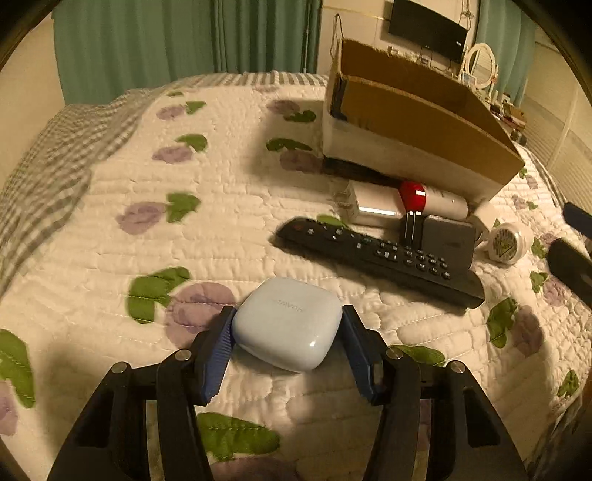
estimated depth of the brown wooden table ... not in this picture
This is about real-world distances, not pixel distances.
Euclidean distance the spot at [181, 369] to the spot at [303, 347] ... 2.0in
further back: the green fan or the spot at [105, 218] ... not found
the spot at [308, 321] or the spot at [215, 64] in front ... the spot at [308, 321]
pale blue earbud case position in the image ... [286, 327]
